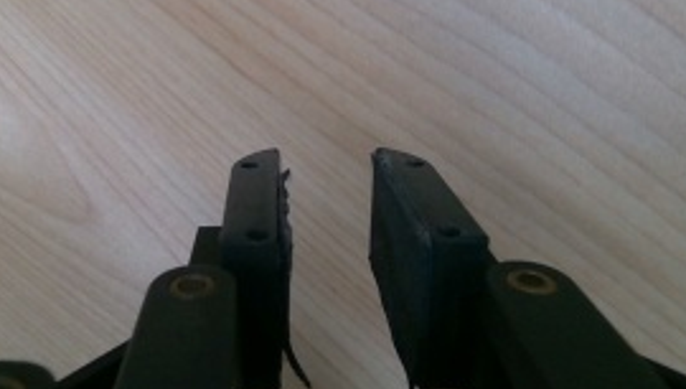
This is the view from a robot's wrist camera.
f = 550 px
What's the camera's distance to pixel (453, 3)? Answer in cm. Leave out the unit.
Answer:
13.6
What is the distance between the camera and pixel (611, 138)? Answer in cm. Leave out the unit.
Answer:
14.0
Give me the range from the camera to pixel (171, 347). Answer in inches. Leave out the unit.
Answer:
2.4
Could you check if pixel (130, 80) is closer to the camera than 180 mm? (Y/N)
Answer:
Y
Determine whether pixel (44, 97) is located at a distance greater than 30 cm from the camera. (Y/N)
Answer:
N
